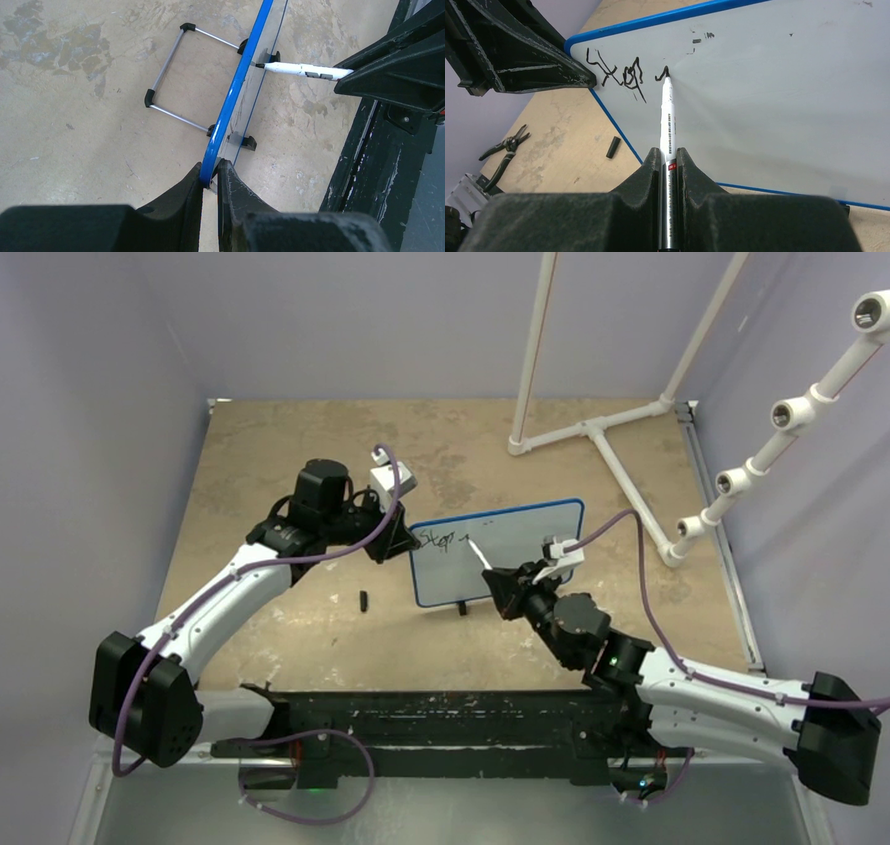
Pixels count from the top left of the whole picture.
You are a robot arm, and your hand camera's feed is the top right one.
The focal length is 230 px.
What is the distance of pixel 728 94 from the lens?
0.583ft

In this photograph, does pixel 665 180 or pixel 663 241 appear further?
pixel 665 180

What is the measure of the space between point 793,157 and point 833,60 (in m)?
0.095

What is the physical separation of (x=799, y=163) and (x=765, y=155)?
3.2cm

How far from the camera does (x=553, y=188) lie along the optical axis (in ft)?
1.426

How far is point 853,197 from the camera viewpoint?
0.215 m

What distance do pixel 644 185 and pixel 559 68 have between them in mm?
167

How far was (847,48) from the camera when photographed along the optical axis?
13.0 centimetres

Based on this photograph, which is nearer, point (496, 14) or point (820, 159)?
point (496, 14)

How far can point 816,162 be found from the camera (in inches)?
7.93

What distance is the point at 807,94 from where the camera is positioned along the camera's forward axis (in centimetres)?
15.8

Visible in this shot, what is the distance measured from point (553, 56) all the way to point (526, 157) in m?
0.421

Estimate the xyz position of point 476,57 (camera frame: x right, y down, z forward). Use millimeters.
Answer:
(-159, -58, 182)

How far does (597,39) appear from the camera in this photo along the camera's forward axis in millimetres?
184

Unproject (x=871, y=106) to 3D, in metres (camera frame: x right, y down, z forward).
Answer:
(0.132, -0.015, 0.149)

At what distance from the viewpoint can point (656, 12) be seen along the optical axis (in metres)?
0.586

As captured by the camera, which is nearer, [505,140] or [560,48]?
[560,48]
